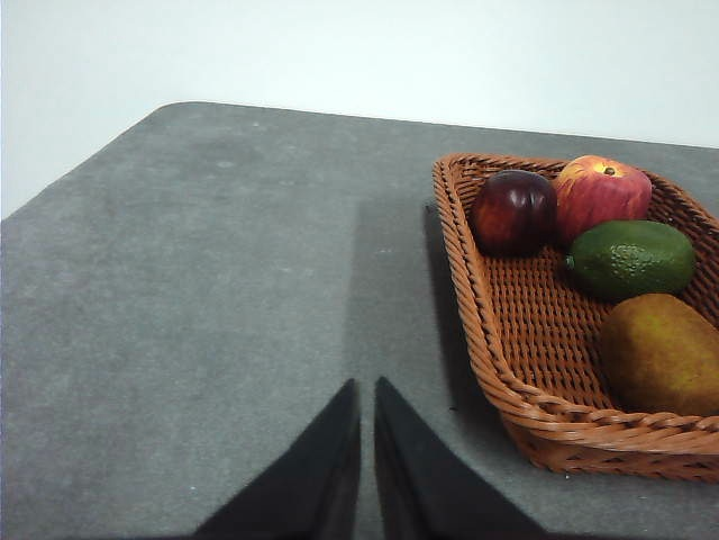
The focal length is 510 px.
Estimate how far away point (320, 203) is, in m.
0.470
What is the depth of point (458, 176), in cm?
42.0
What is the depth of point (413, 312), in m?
0.342
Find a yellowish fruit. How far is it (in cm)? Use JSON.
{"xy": [663, 354], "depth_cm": 24.7}
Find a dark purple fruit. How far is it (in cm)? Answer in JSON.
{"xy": [513, 209], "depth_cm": 36.2}
